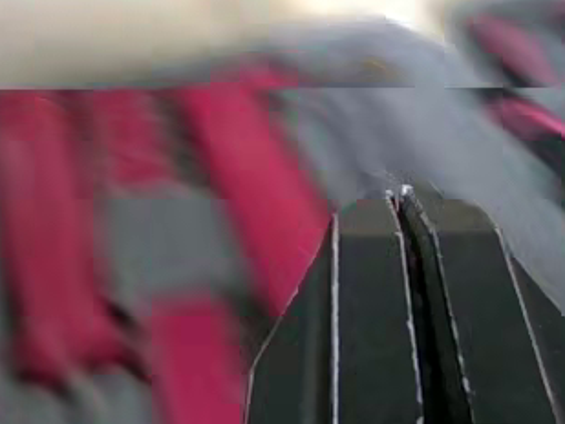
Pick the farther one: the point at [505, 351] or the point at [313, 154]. The point at [313, 154] sits farther back.
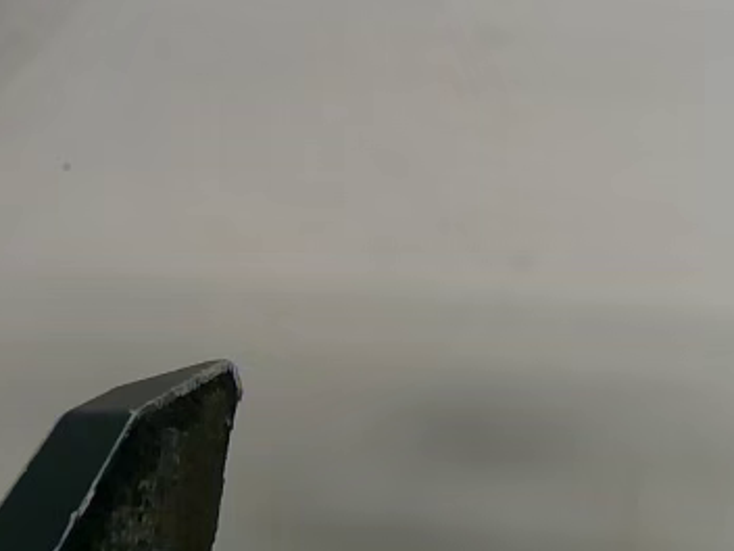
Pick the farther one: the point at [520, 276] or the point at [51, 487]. The point at [520, 276] sits farther back.
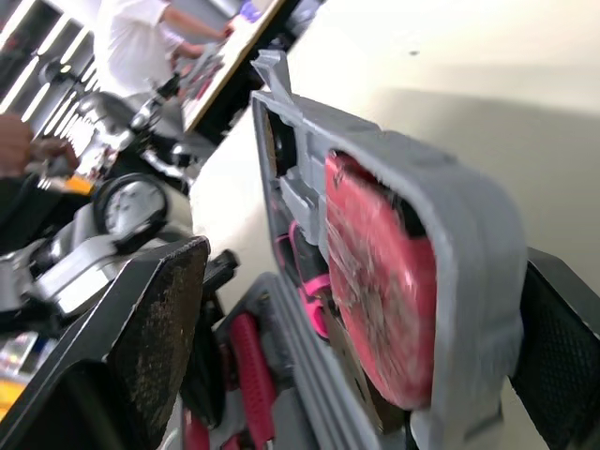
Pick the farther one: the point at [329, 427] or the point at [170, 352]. The point at [329, 427] sits farther back.
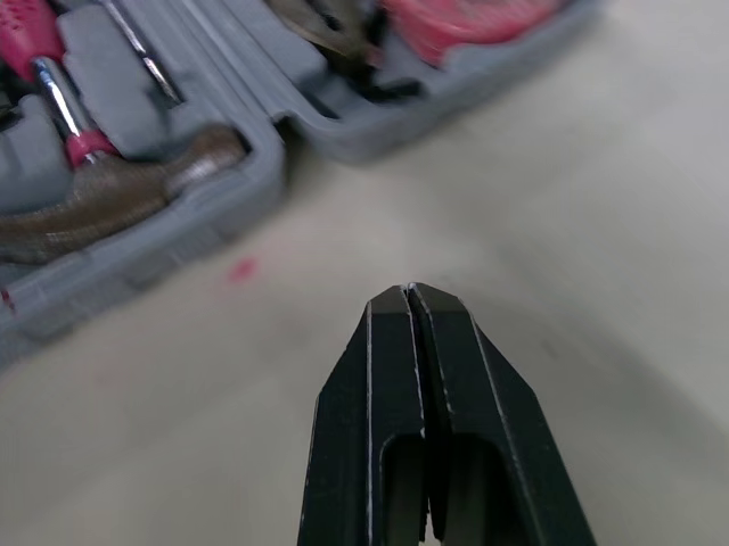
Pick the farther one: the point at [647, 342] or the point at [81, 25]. The point at [81, 25] sits farther back.
